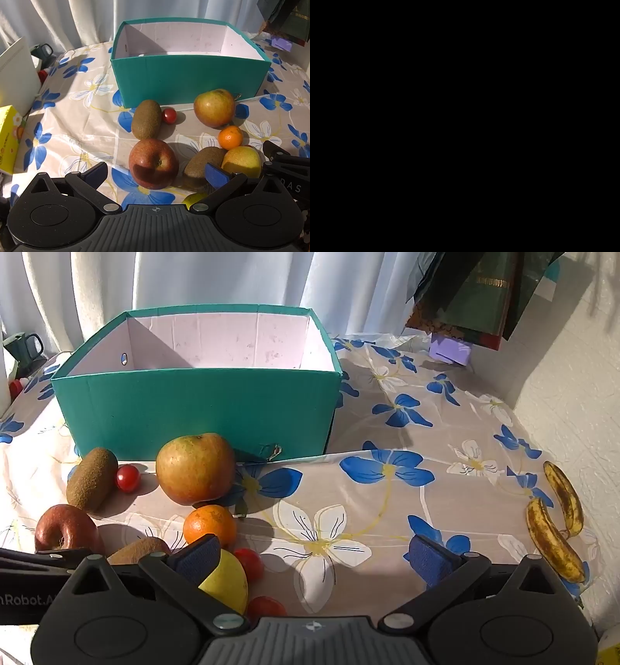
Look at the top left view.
Give me the range from the camera to the teal box at pixel (187, 78). (in cm)
23.1 cm
Please give distance of the yellow apple at pixel (242, 161) from the mandarin at pixel (230, 137). (in cm)
4.4 cm
At what distance from the camera does the mandarin at pixel (230, 137) appear in cm?
20.2 cm
How far back from the lens is the cherry tomato at pixel (169, 115) in cm?
24.9 cm
Which one's further back, the red apple at pixel (153, 163) or the spot at pixel (215, 196)?
the red apple at pixel (153, 163)
How far away does the kiwi at pixel (146, 119) sit from the point where this was shot in cm?
22.6 cm
For this image, determine the depth of the russet apple at pixel (214, 108). (in cm)
20.9 cm
Find how much deeper the spot at pixel (263, 107) is than the yellow apple at pixel (242, 161) in this image. (in cm)
10.9 cm
